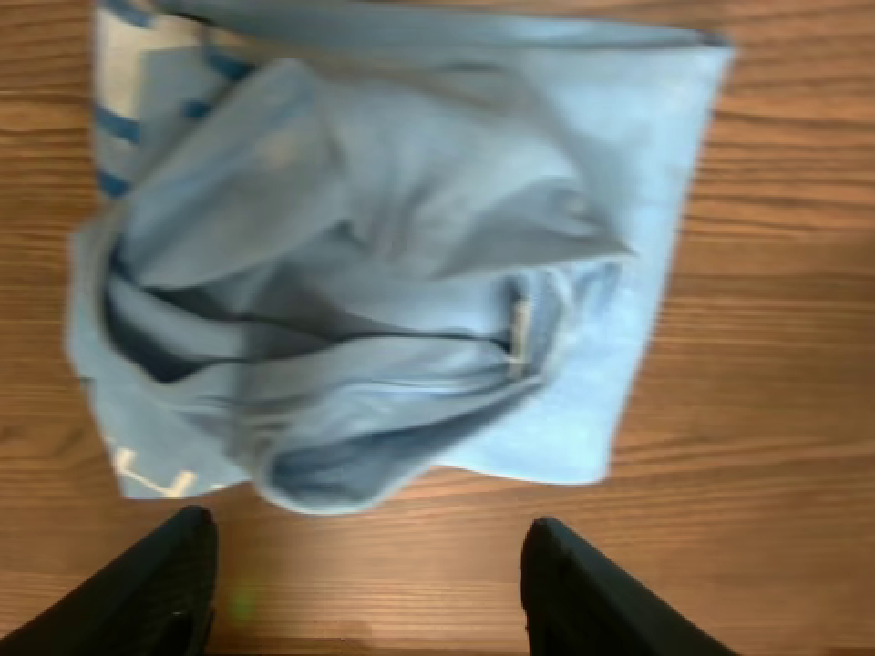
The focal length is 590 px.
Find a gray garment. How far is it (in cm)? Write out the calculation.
Location: (369, 266)
Opposite edges: (75, 237), (662, 283)
Apparent size = sqrt((662 - 75)^2 + (283 - 237)^2) = 589 px
Real size: about 21.9 cm
Distance from the camera = focal length * real size / apparent size = 590 * 21.9 / 589 = 21.9 cm
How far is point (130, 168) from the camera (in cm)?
19.1
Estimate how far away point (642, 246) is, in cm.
23.1
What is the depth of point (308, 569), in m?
0.36
